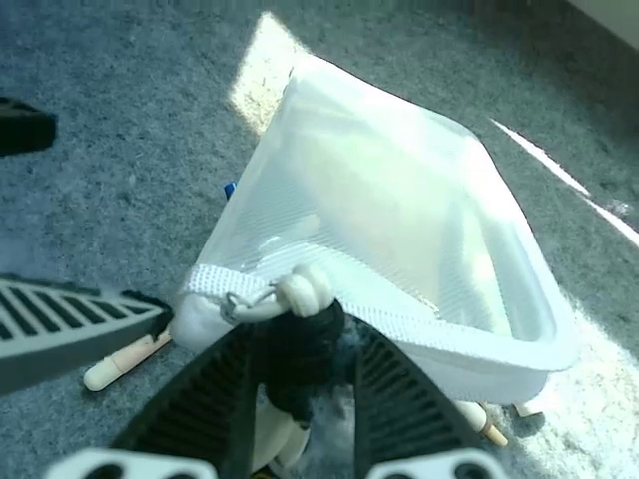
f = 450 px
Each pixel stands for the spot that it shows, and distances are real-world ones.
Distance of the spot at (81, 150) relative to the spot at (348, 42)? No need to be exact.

20 centimeters.

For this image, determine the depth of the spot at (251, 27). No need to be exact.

34 centimeters.

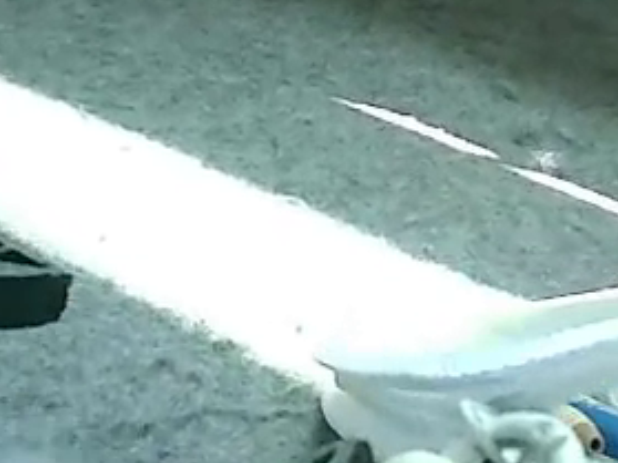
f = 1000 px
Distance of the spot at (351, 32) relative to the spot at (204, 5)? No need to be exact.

7 centimeters.

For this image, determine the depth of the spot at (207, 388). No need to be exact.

33 centimeters.

